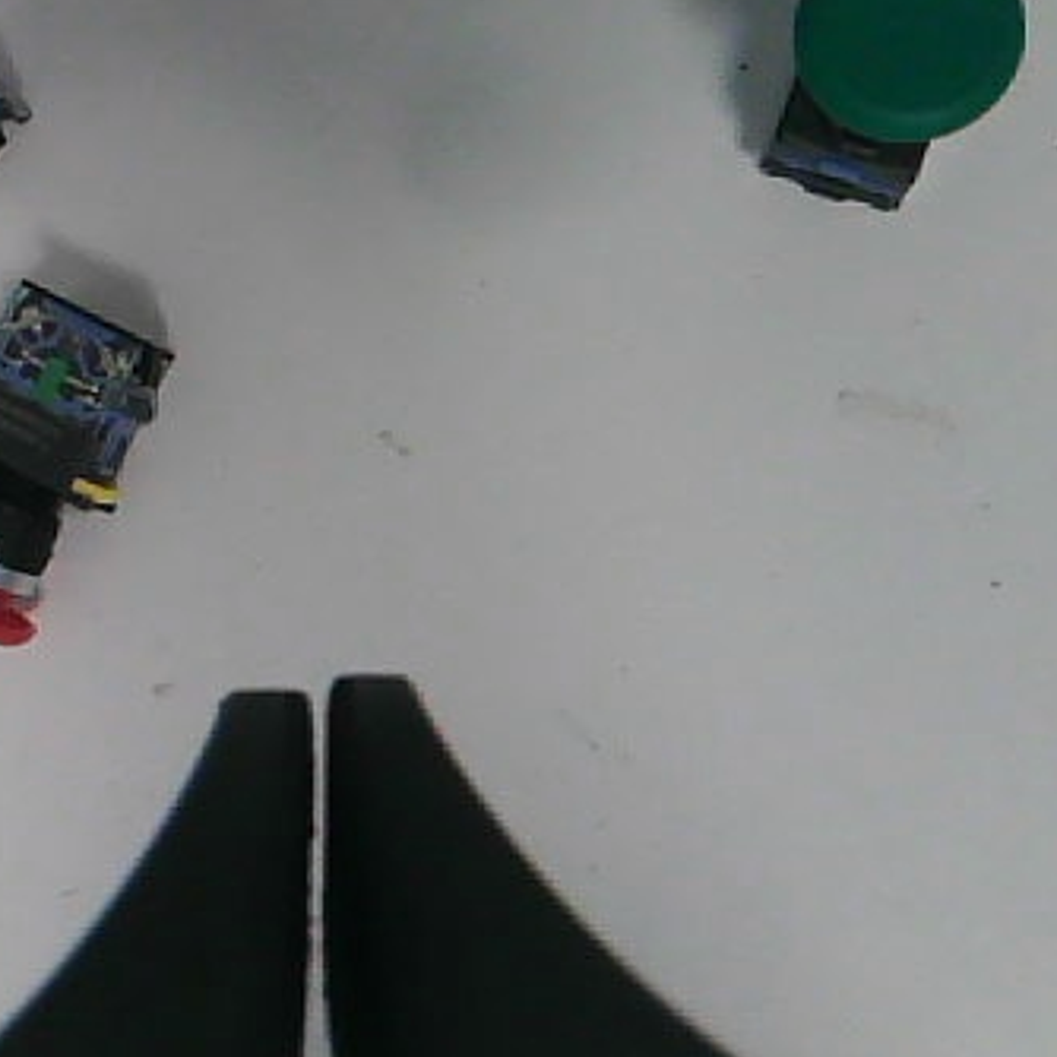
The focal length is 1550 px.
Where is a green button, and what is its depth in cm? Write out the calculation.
Pixel: (909, 20)
Edges: (795, 33), (1023, 33)
Apparent span = 1023 − 795 = 228 px
Real span ≈ 3.8 cm
Depth = focal length × real span / apparent span = 1550 × 3.8 / 228 = 25.8 cm
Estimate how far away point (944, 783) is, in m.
0.333
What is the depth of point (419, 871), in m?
0.087
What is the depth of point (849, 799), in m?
0.336
